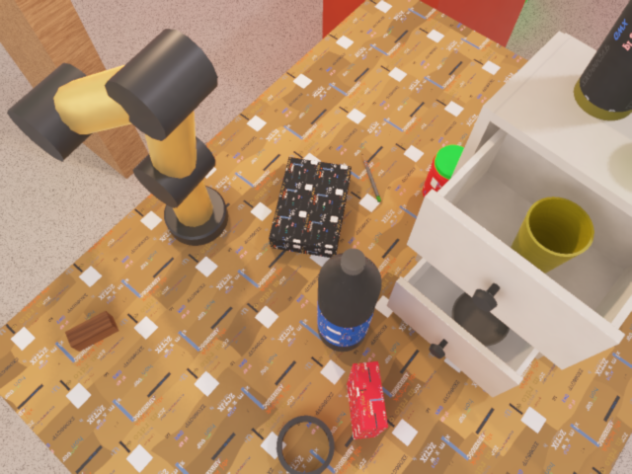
[request] Estimate the distance from the camera to the box at pixel (310, 207). A rough figure will do.
[reply] 97 centimeters
[request] how far is it the spot at (626, 26) to the box at pixel (310, 207)
A rough figure will do.
[reply] 59 centimeters
[request] Does the cup at pixel (554, 233) fall at a range of less than 100 centimeters from the camera? Return a boolean.
[reply] true
[request] Of the spot at (48, 129) and the spot at (320, 189), which one is farther from the camera?
[reply] the spot at (320, 189)
[request] How far from the camera would you say the spot at (89, 120) is? A rough figure will do.
[reply] 66 centimeters
